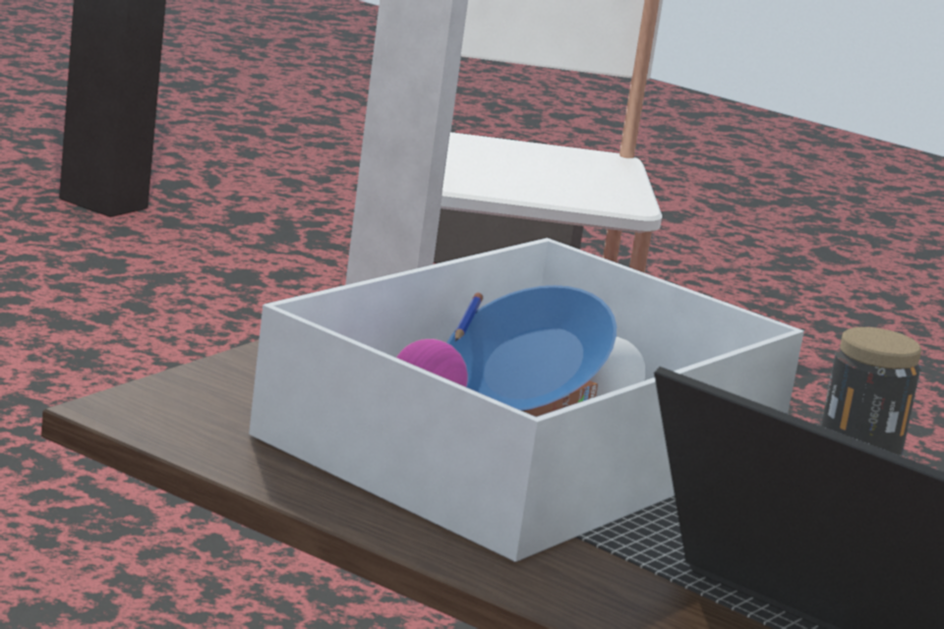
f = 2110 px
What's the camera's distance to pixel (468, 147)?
3.83 metres
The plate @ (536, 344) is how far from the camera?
1.93 metres
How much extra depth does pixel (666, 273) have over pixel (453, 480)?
3.15 metres
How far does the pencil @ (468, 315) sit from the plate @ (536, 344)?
0.07 metres
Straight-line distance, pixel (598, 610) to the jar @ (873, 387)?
0.41 metres
